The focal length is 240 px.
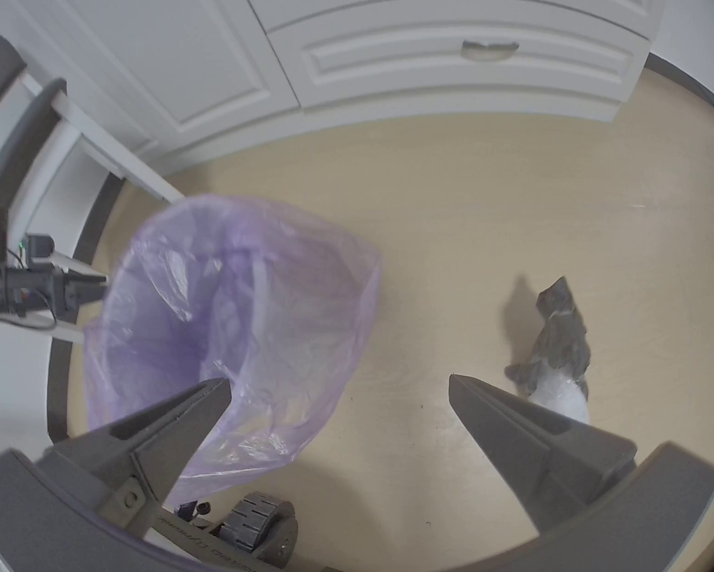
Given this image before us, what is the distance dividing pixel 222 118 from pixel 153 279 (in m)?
0.47

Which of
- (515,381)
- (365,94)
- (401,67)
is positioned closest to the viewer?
(515,381)

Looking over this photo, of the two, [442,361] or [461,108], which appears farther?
[461,108]

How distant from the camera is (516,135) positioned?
1.324 feet

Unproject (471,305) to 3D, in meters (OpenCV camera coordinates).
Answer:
(0.173, 0.031, 0.345)

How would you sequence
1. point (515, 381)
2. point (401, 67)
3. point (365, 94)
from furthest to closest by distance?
point (365, 94) > point (401, 67) > point (515, 381)

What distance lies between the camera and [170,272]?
0.703 feet

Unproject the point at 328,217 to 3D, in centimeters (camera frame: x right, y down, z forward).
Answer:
(-5.4, -13.0, 43.8)

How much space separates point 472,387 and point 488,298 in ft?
1.00

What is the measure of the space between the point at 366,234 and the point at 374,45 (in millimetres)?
354

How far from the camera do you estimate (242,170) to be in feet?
1.76

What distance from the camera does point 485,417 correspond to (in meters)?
0.07

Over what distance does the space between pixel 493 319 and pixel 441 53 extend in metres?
0.47

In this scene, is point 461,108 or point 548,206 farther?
point 461,108

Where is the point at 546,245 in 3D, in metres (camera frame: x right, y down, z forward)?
(0.320, -0.059, 0.340)

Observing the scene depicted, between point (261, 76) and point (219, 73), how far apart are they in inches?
3.67

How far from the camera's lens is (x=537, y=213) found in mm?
356

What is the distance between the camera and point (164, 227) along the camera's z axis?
0.19m

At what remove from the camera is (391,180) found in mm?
433

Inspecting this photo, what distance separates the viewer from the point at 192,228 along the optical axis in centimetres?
19.8

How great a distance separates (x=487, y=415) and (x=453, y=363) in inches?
11.26

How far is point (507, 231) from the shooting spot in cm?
36.1
